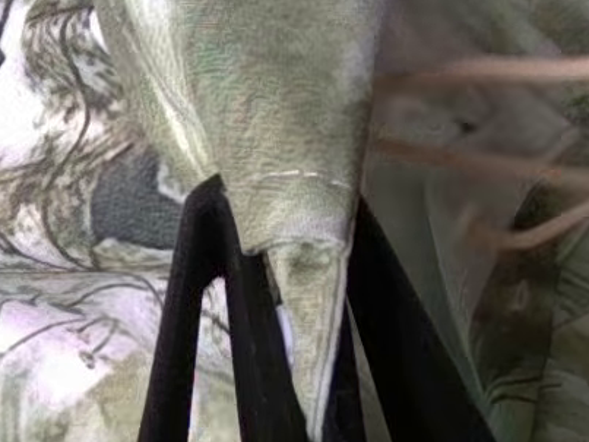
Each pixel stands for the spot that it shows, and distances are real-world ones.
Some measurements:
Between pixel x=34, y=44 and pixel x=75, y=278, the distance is 3.0 in.
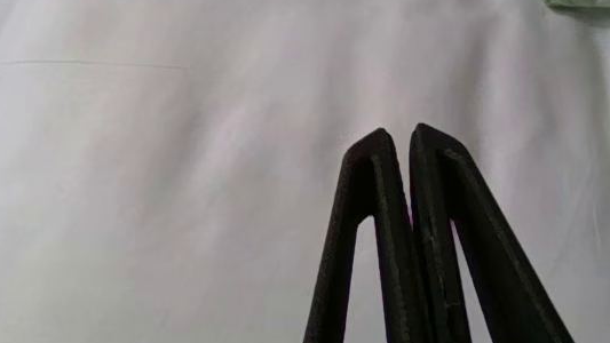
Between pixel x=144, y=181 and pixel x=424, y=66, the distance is 5.7 in.
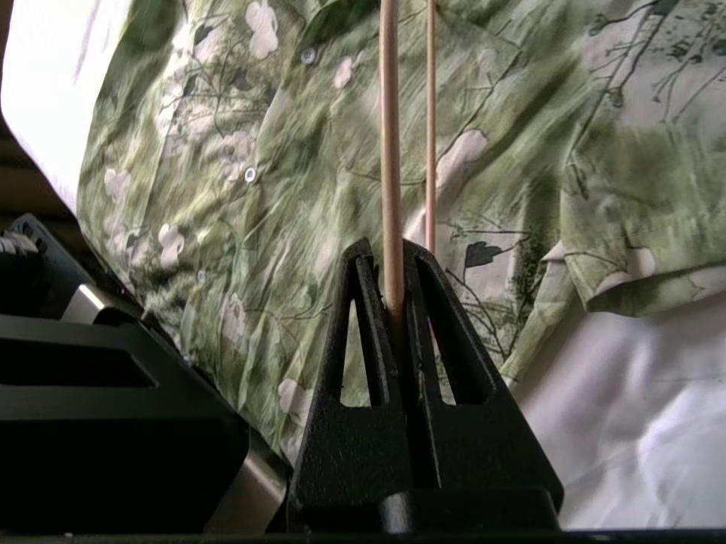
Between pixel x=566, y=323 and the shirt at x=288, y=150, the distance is 9.3 in.
